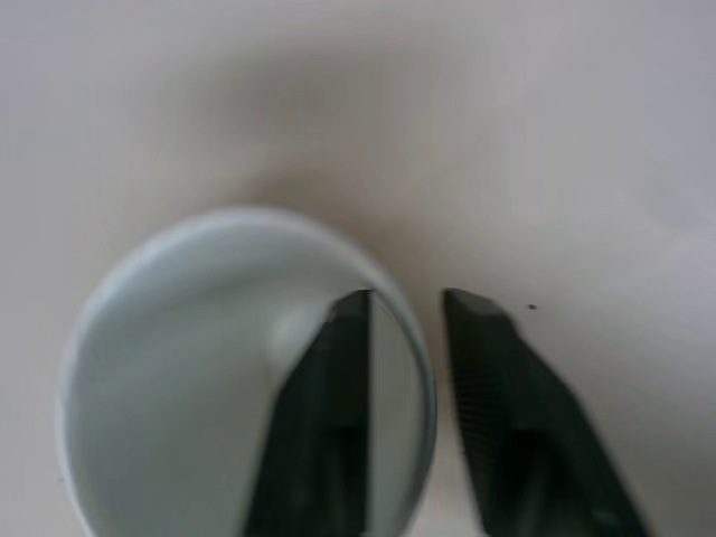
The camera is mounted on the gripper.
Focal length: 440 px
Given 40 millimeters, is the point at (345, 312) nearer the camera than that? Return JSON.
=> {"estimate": false}
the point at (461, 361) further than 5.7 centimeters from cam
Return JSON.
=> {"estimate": true}
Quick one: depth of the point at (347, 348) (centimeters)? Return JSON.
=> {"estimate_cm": 7.3}
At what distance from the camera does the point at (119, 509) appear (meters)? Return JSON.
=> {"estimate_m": 0.088}
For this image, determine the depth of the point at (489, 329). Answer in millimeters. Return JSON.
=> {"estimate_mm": 76}
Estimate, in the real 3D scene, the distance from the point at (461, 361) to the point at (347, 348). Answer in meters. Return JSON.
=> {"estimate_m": 0.024}
